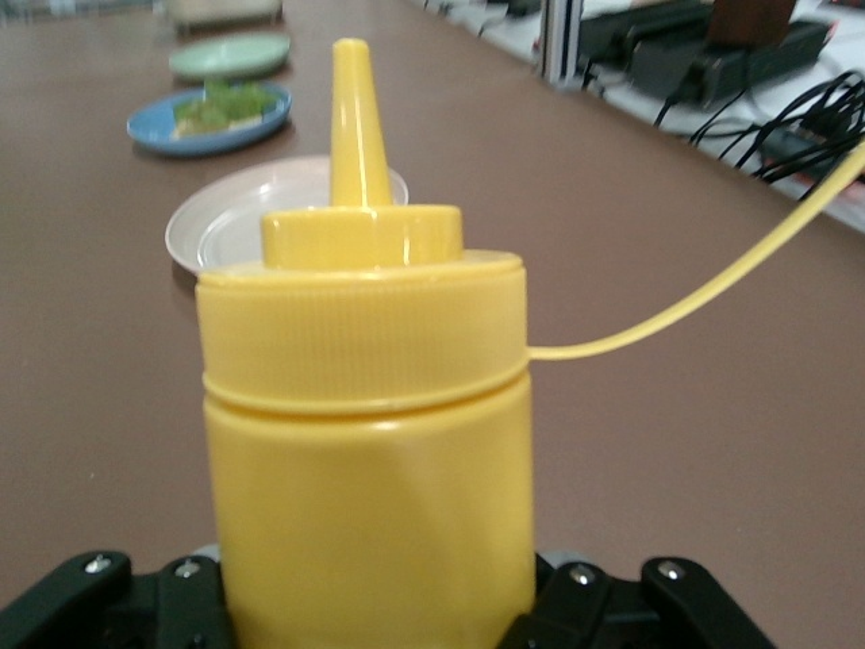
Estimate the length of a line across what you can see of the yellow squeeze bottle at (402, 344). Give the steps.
True span ≈ 4.9 cm
Endpoints: (204, 353), (525, 339)
Span in the image = √((525 - 204)² + (353 - 339)²) = 321 px
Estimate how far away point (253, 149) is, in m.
0.601
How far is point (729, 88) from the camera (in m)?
0.603
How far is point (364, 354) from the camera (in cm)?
6.8
